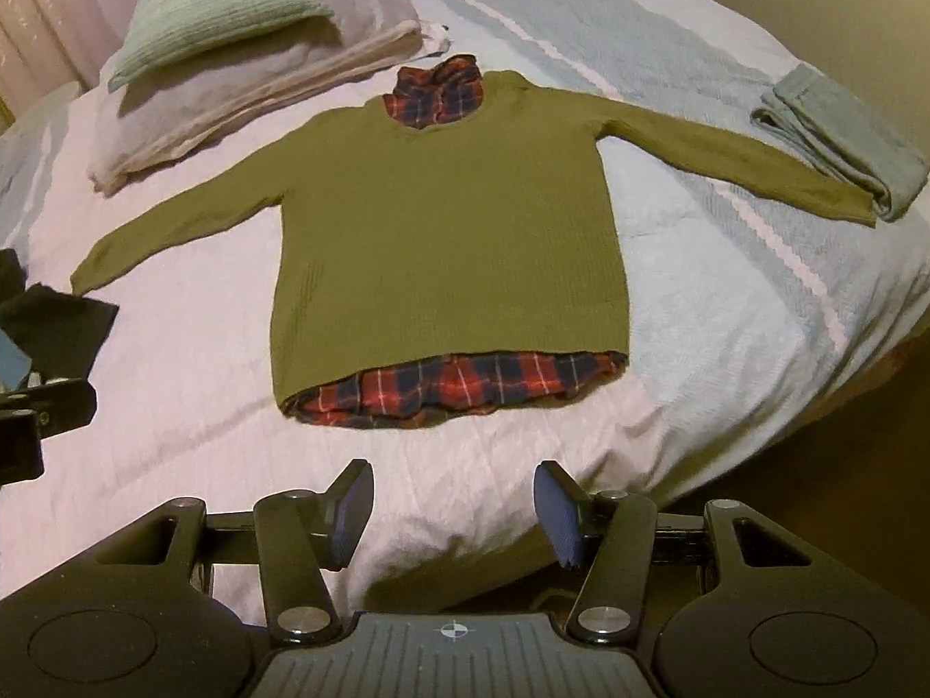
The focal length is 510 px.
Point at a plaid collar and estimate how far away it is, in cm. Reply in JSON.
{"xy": [438, 92], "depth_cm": 82.2}
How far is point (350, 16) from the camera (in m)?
0.848
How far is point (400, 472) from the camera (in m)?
0.476
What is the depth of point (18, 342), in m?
0.578
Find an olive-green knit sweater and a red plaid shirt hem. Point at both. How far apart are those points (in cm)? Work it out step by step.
Olive-green knit sweater: at (448, 246), depth ≈ 61.2 cm
Red plaid shirt hem: at (462, 390), depth ≈ 50.6 cm
Offset across the image ≈ 16.7 cm
Depth offset = 61.2 - 50.6 = 10.6 cm
Straight-line distance = sqrt(offset across the image^2 + depth offset^2) = sqrt(16.7^2 + 10.6^2) = 19.8 cm
